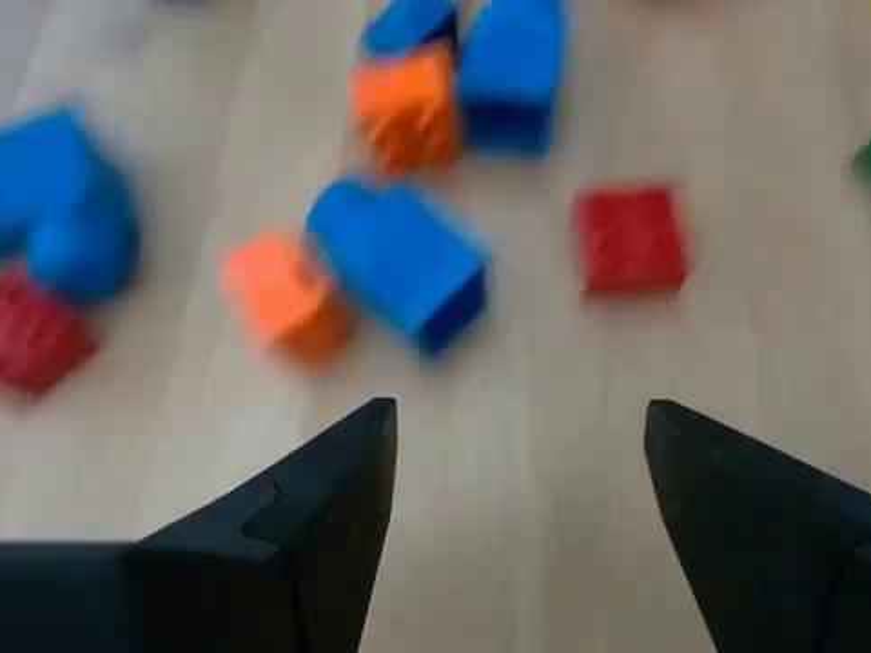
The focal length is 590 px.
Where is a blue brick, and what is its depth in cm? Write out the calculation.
Position in the image: (403, 260)
Edge pixels: (329, 189), (471, 324)
Size in the image = √((471 − 329)² + (324 − 189)²) = 196 px
True size ≈ 6.0 cm
Distance from the camera = focal length × true size ÷ size in the image = 590 × 6.0 ÷ 196 = 18.1 cm
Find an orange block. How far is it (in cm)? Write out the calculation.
Position in the image: (403, 87)
Edge pixels: (395, 58), (421, 168)
Size in the image = √((421 − 395)² + (168 − 58)²) = 113 px
True size ≈ 3.6 cm
Distance from the camera = focal length × true size ÷ size in the image = 590 × 3.6 ÷ 113 = 18.8 cm
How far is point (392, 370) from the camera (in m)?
0.188
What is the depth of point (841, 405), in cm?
17.6
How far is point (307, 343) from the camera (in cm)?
17.5
